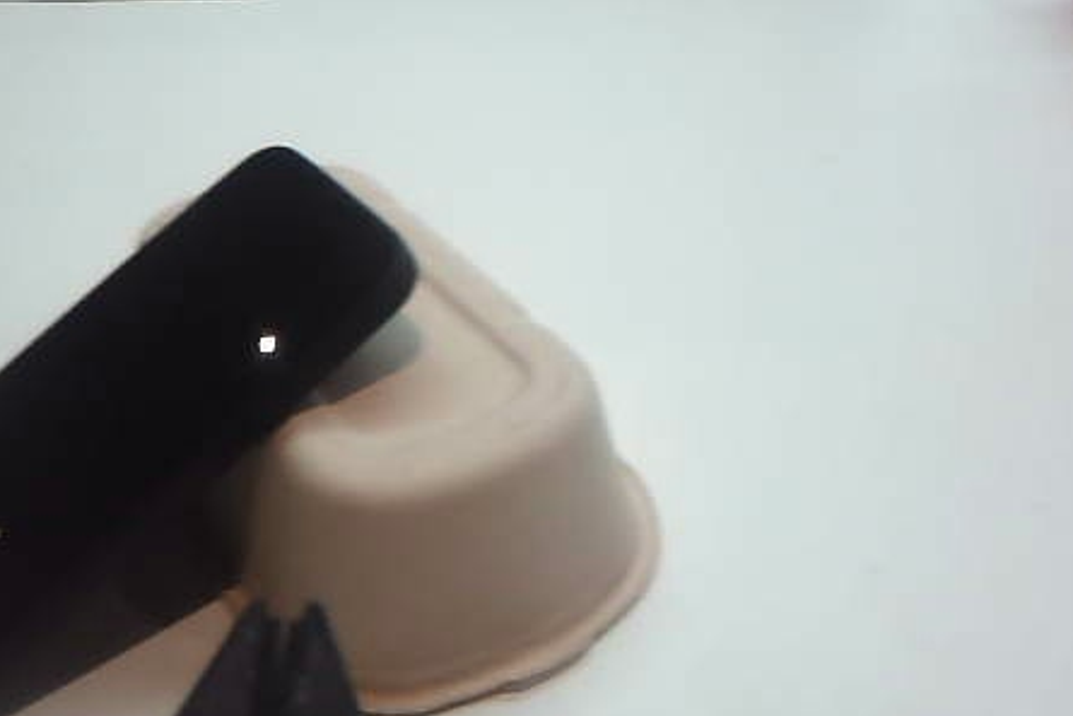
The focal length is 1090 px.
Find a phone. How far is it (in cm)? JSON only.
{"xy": [42, 533], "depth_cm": 25.5}
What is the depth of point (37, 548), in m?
0.252
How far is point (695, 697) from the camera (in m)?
0.249
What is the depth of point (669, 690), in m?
0.251
